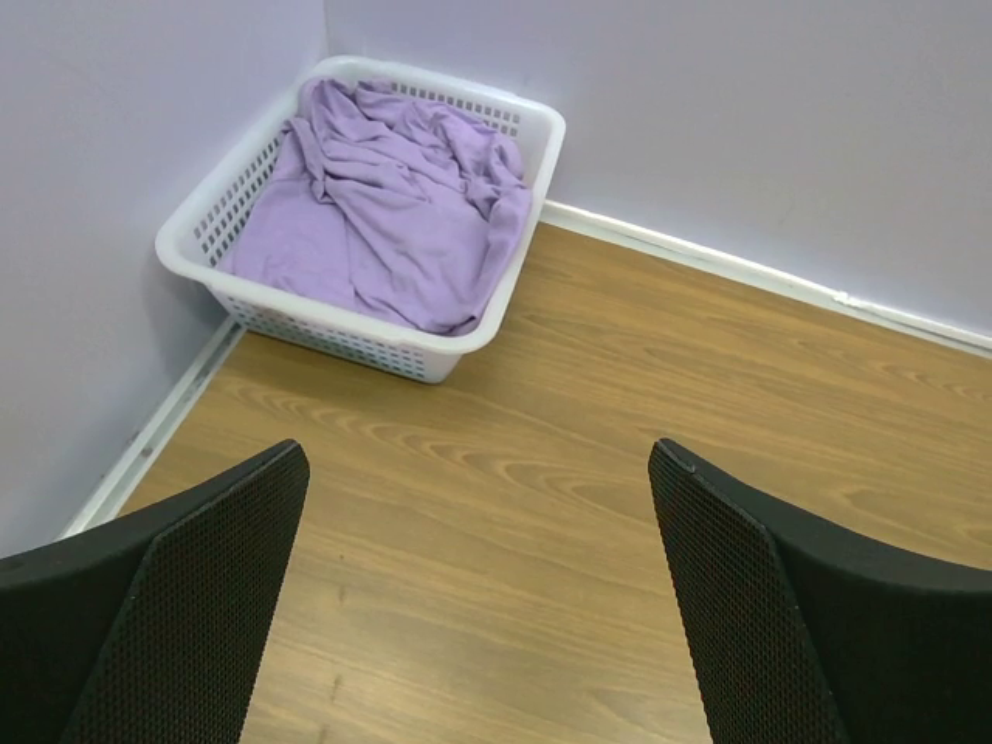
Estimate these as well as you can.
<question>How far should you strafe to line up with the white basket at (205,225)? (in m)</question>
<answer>left: 0.228m</answer>
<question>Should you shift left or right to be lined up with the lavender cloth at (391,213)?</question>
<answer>left</answer>
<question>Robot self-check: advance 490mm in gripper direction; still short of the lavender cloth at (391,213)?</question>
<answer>no</answer>
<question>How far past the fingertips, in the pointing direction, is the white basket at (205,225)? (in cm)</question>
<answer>31.7cm</answer>
